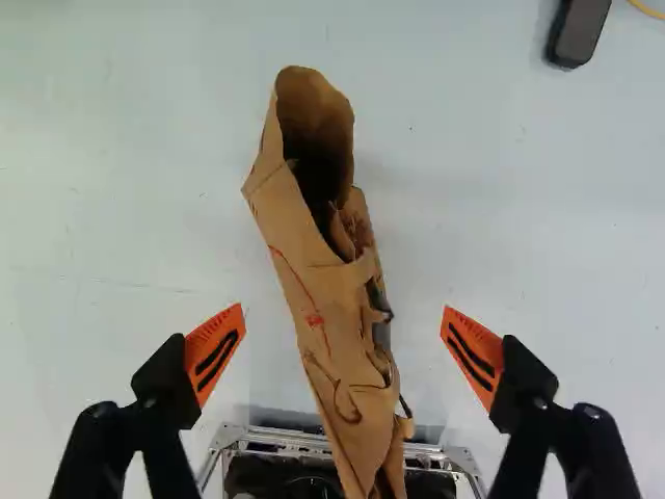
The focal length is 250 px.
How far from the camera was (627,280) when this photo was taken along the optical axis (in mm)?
501

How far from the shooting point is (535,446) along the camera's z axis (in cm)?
8.8

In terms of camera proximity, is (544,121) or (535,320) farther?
(535,320)

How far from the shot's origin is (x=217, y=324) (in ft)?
0.49

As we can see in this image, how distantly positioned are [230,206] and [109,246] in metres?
0.27

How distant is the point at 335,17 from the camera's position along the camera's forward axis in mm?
385

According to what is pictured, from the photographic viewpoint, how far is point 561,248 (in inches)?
19.04

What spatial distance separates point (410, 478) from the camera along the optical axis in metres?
0.51

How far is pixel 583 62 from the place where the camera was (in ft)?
1.23

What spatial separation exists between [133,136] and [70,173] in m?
0.15

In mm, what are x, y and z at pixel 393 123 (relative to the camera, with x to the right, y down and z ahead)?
(89, -234, 426)

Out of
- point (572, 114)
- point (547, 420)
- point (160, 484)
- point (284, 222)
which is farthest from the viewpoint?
point (572, 114)

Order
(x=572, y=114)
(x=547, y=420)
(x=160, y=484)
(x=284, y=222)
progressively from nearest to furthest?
(x=160, y=484) < (x=547, y=420) < (x=284, y=222) < (x=572, y=114)

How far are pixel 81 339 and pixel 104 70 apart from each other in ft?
1.85

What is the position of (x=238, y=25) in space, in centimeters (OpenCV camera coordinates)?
(-16.5, -37.5, 39.2)

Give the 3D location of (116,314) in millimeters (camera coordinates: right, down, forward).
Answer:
(-493, 121, 541)

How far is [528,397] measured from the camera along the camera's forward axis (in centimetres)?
10.8

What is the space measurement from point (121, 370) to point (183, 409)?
67.4 centimetres

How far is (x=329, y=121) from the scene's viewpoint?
174mm

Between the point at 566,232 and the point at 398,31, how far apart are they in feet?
1.54

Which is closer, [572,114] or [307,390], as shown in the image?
[572,114]

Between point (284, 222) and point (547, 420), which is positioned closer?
point (547, 420)

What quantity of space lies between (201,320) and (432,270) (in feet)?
1.64
